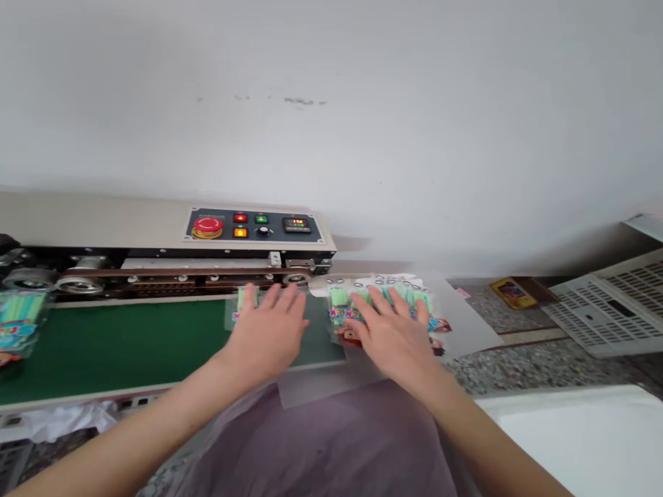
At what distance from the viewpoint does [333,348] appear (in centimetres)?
34.7

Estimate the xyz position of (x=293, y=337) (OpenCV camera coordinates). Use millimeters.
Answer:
(-43, 131, 246)

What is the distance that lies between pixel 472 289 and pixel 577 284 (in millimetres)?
483

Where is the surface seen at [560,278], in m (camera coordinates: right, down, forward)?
(1.301, 0.235, 1.500)

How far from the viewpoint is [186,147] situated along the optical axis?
0.44m

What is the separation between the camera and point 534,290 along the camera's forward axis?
4.890 feet

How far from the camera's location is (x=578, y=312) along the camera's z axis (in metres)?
1.38

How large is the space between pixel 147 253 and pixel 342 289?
32.3cm

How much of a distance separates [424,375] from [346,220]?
0.74 m

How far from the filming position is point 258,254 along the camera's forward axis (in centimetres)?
35.9

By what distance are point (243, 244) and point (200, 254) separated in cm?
6.7

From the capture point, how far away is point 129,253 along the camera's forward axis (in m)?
0.30

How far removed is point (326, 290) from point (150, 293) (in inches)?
11.42

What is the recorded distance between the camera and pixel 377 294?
37.4 centimetres

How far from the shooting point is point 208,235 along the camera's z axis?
0.33 meters

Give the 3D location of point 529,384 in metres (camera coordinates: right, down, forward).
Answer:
(0.792, 0.737, 1.036)

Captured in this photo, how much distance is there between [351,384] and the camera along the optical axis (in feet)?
1.01
